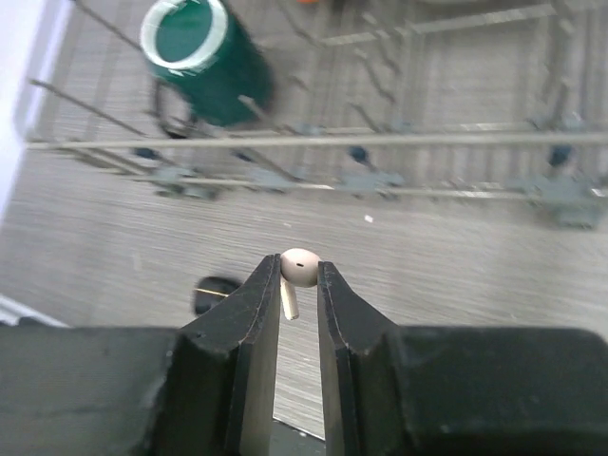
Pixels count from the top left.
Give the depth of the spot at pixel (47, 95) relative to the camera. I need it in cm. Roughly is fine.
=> 59 cm.
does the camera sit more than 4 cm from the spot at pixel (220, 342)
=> Yep.
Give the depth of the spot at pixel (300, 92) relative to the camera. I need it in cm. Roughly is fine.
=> 38 cm.
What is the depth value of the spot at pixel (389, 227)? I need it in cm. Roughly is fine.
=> 32 cm.
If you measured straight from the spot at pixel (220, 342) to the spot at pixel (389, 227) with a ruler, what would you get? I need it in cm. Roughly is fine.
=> 26 cm.
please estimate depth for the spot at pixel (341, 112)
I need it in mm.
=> 356 mm.
